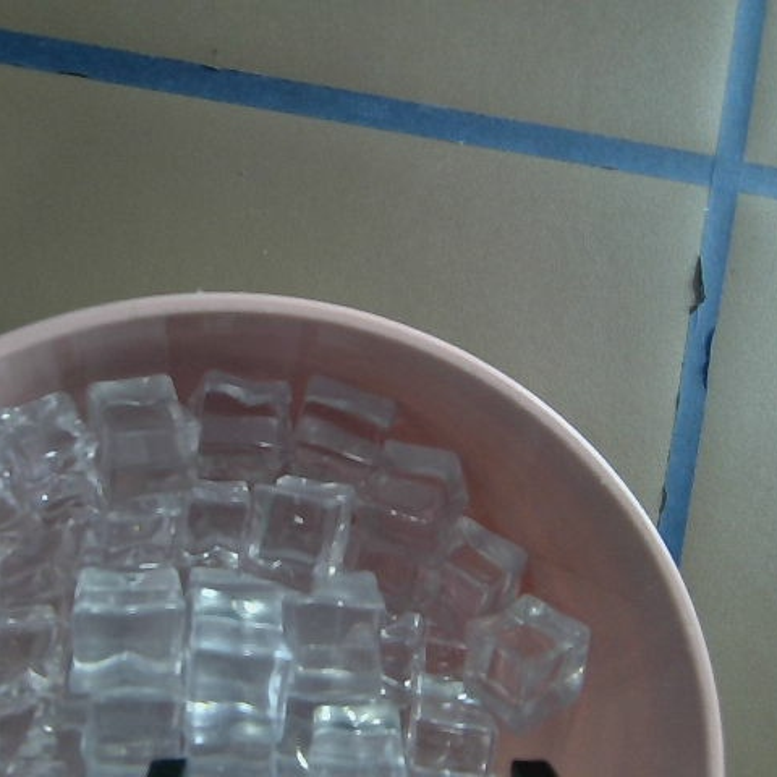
Would the ice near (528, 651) turn out too wide for fingers spreading to 2 cm? (yes/no) yes
How do I get the ice near (528, 651) to the location of the matt pink bowl near (643, 719)? Answer in camera directions: left/right, up/down, forward/back. [centimetres] 1.9 cm to the right, 0.8 cm down and 2.0 cm back
